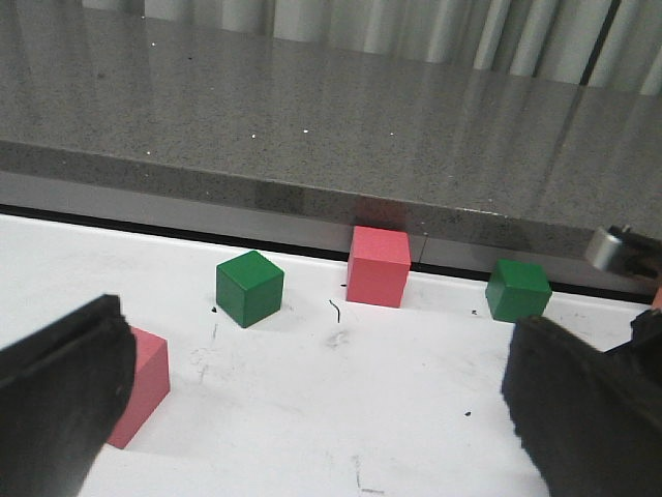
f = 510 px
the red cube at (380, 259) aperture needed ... 6.1cm
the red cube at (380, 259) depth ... 51.1cm
